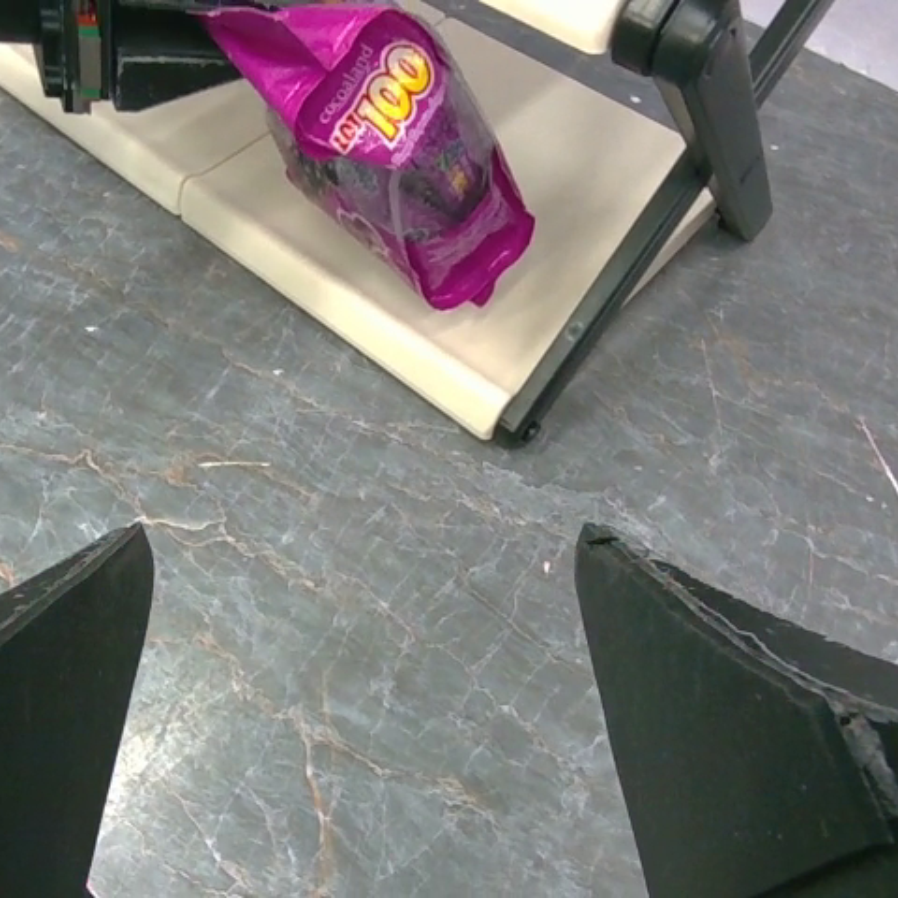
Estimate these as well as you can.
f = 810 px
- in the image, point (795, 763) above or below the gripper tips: below
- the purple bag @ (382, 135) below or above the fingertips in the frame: above
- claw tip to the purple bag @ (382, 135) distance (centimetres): 18.2
